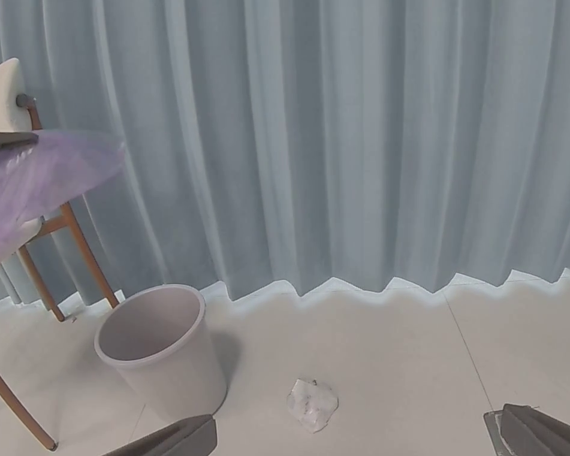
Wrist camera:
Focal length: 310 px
Q1. Where along the depth axis is the spot at pixel (260, 82), counting from the camera (inches)?
A1. The depth of the spot at pixel (260, 82) is 28.9 inches.

Q2. How much more remote from the camera is the spot at pixel (170, 194) than the spot at pixel (286, 151) (inches)?
A2. Behind the spot at pixel (286, 151), at a greater camera distance, sits the spot at pixel (170, 194), by 6.1 inches.

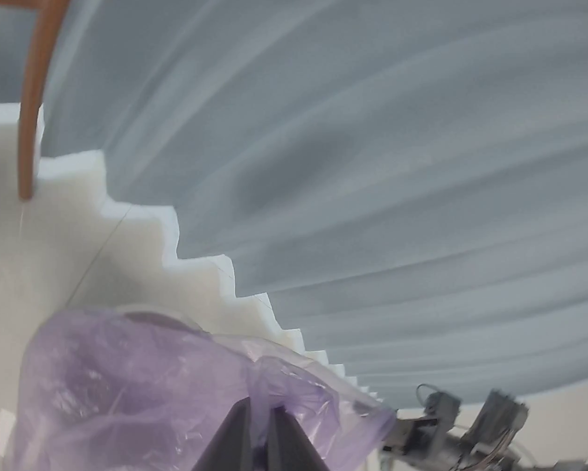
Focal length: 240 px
Q3. Where along the depth axis is the spot at pixel (350, 133), counting from the camera (inches)?
A3. The depth of the spot at pixel (350, 133) is 14.0 inches.

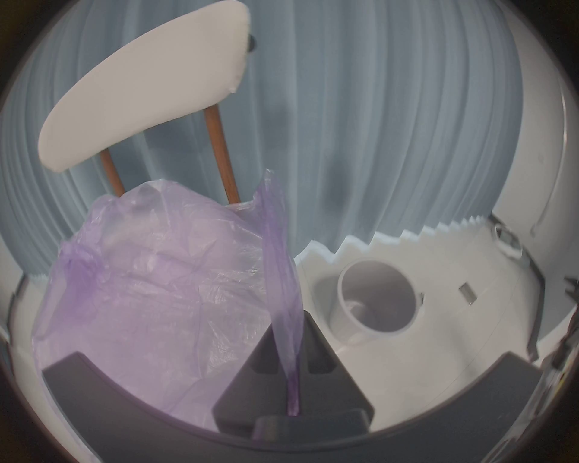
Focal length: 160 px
Q4. Where along the depth axis is the spot at pixel (315, 194), counting from the camera (inches)?
A4. The depth of the spot at pixel (315, 194) is 23.7 inches.

